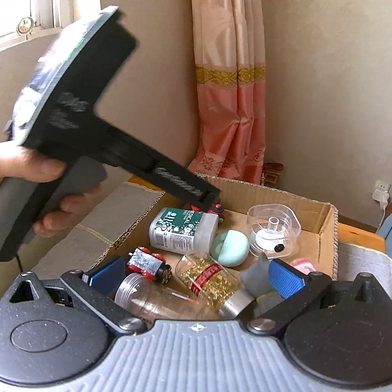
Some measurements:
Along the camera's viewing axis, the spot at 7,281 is 11.7 inches out.
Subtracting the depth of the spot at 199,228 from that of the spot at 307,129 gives 24.0 inches.
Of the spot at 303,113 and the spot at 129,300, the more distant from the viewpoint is the spot at 303,113.
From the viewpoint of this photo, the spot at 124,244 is 10.5 inches away.
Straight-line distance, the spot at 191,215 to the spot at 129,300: 5.8 inches.
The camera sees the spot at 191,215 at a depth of 12.3 inches.
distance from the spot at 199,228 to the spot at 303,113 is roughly 33.4 inches
